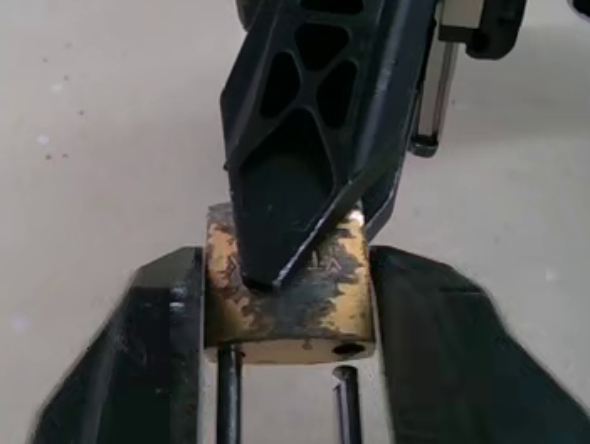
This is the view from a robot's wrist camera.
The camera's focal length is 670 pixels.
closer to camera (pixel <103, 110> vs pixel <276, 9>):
pixel <276, 9>
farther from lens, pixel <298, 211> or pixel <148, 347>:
pixel <298, 211>
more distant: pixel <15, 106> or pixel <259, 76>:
pixel <15, 106>
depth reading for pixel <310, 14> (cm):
10.4
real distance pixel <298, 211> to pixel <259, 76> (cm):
2.3
